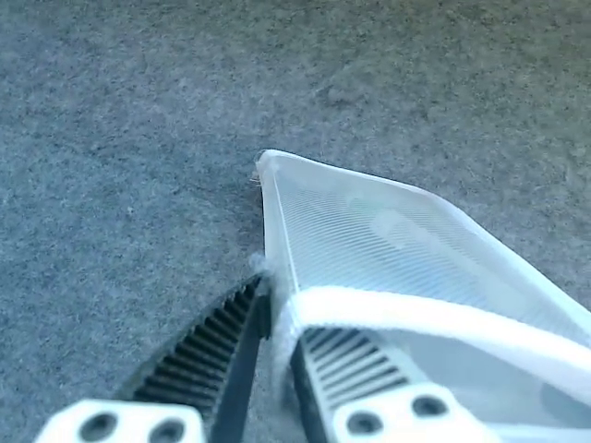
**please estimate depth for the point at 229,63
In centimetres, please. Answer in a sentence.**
Relative to the camera, the point at 229,63 sits at a depth of 34.3 centimetres.

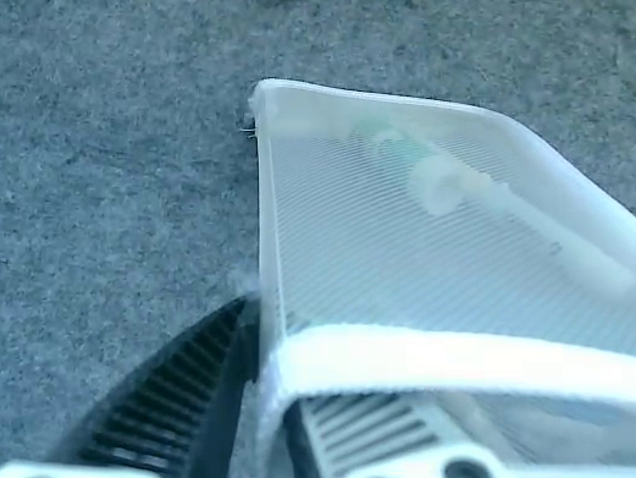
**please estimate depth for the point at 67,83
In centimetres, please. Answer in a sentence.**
Relative to the camera, the point at 67,83 sits at a depth of 28.6 centimetres.

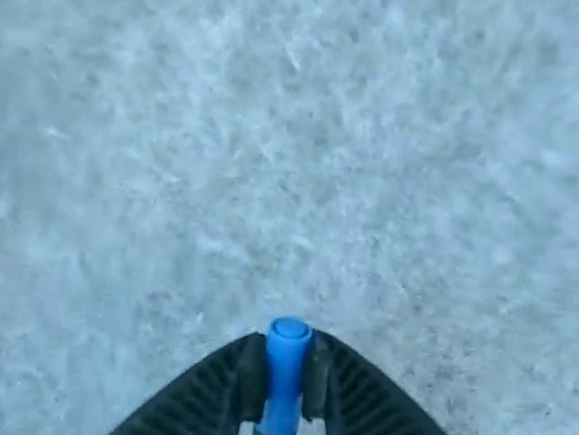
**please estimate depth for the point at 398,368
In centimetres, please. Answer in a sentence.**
Relative to the camera, the point at 398,368 sits at a depth of 16.9 centimetres.

